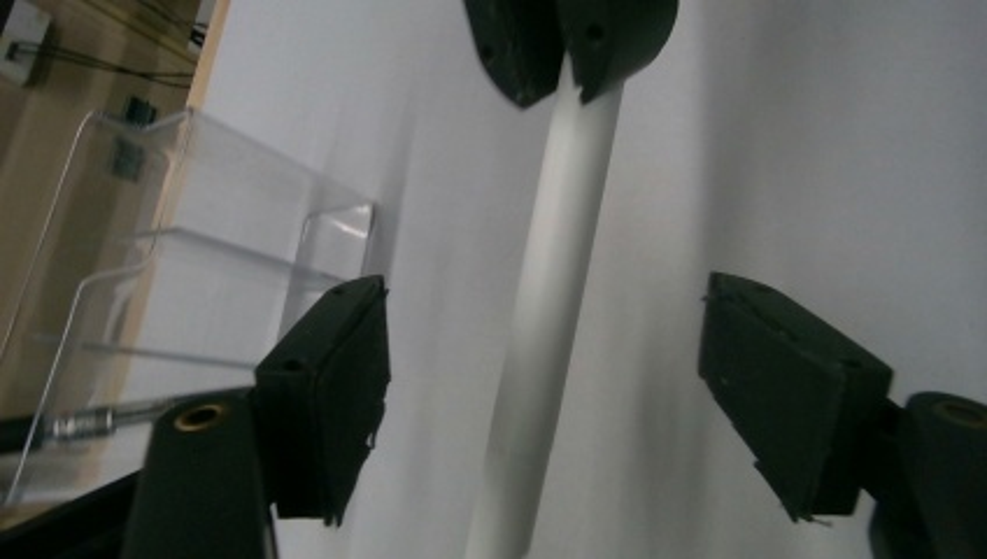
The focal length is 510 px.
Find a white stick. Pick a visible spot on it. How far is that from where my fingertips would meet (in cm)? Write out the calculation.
Where the fingertips would meet: pixel (537, 313), depth ≈ 11.4 cm
White stick: pixel (585, 122), depth ≈ 9.3 cm
Ahead = object depth - fingertip depth = 9.3 - 11.4 = -2.1 cm
Right of the fingertips ≈ 0.7 cm
Down from the fingertips ≈ -3.6 cm
Distance = sqrt(ahead^2 + right^2 + down^2) = sqrt((-2.1)^2 + 0.7^2 + (-3.6)^2) = 4.2 cm
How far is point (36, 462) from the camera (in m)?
0.137
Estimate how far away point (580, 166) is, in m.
0.093
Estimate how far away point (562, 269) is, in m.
0.093
